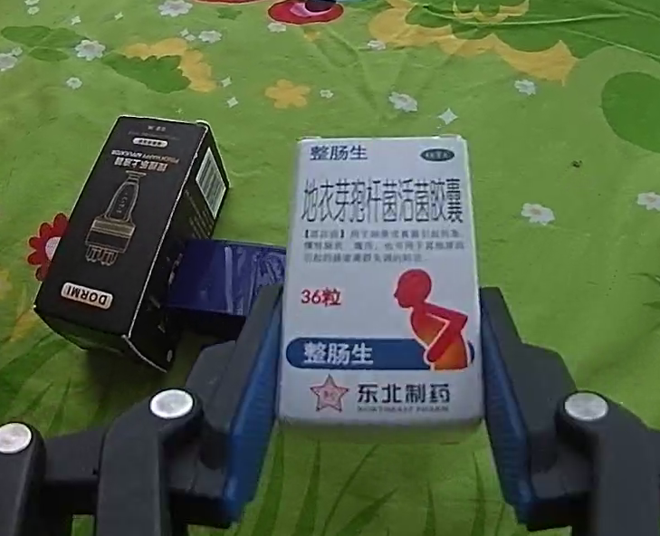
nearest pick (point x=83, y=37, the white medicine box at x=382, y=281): the white medicine box at x=382, y=281
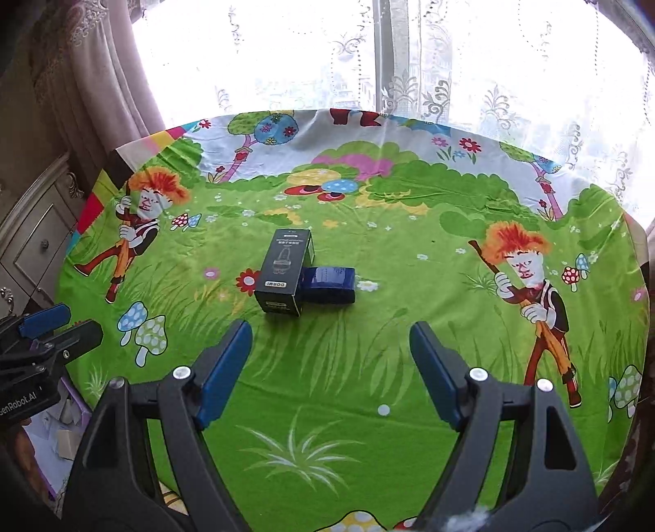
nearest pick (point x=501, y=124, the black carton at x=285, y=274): the black carton at x=285, y=274
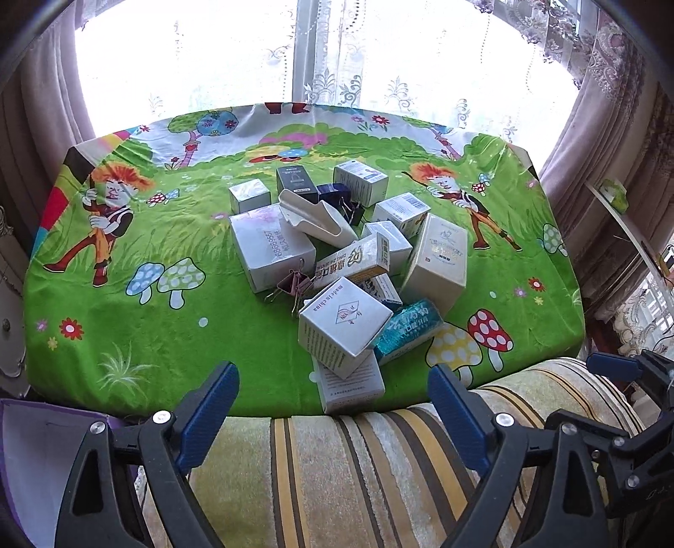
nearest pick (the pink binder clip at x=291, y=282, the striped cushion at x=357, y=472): the striped cushion
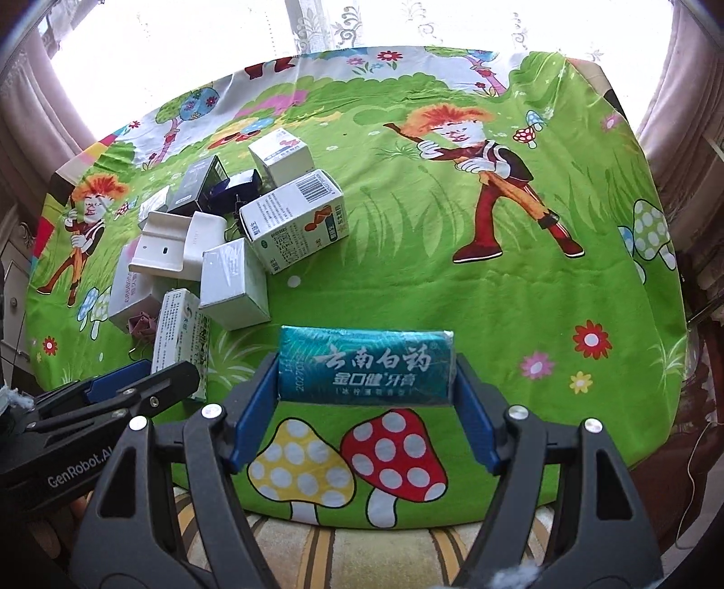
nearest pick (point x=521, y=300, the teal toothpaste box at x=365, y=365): the teal toothpaste box at x=365, y=365
